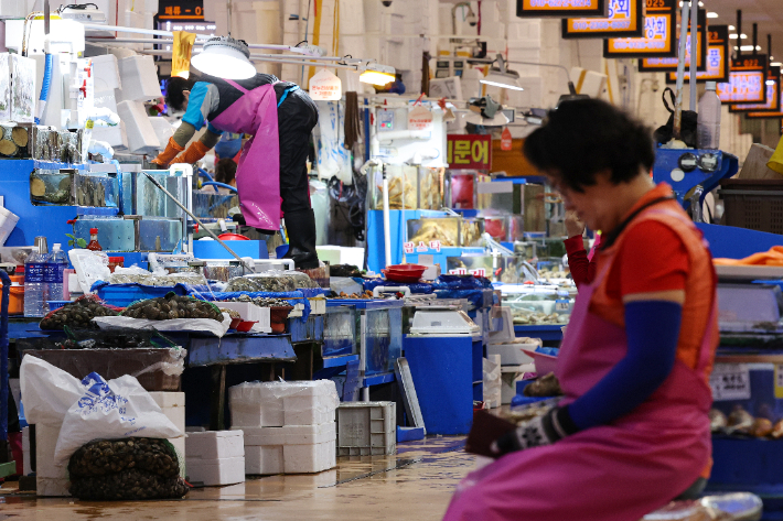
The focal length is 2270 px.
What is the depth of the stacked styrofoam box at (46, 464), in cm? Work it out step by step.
Opposite edges: (51, 424), (53, 496)
True span: about 36.6 cm
Span in the image = sqrt((53 - 51)^2 + (496 - 424)^2) = 72 px
Depth = focal length * true span / span in the image = 2270 * 36.6 / 72 = 1153.9 cm
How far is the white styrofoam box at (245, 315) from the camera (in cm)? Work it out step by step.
Opposite edges: (215, 304), (268, 307)
True span: about 31.5 cm
Span in the image = sqrt((268 - 215)^2 + (307 - 304)^2) = 53 px
Depth = focal length * true span / span in the image = 2270 * 31.5 / 53 = 1349.2 cm
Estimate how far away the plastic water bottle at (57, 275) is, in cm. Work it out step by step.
Opposite edges: (59, 243), (51, 300)
True span: about 35.9 cm
Span in the image = sqrt((59 - 51)^2 + (300 - 243)^2) = 58 px
Depth = focal length * true span / span in the image = 2270 * 35.9 / 58 = 1405.1 cm
